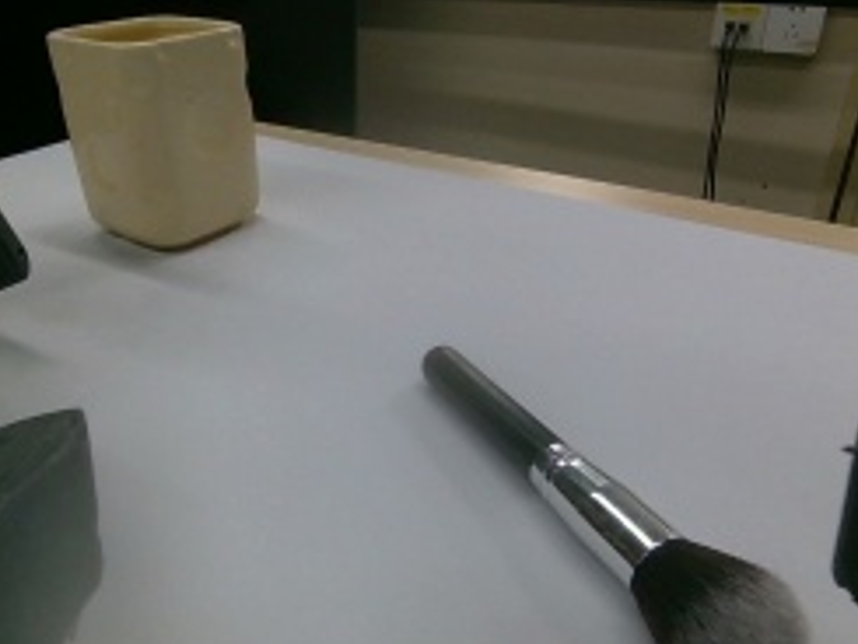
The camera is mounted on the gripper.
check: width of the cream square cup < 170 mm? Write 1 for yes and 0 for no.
1
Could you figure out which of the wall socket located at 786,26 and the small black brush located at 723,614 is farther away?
the wall socket
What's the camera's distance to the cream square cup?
approx. 366 mm
